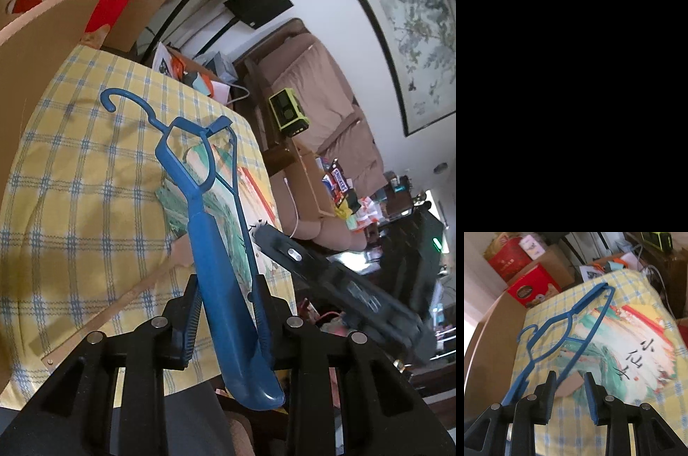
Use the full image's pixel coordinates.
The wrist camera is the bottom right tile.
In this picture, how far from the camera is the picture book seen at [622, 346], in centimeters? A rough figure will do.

Approximately 18 cm.

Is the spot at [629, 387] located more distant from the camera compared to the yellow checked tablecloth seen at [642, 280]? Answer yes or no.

No

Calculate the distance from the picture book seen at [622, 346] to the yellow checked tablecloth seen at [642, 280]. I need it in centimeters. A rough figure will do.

Approximately 18 cm.

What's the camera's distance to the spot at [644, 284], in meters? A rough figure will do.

0.22 m from the camera.

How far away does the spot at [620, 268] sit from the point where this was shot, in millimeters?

About 517 mm from the camera.

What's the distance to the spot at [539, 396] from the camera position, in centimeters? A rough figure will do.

Around 8 cm.

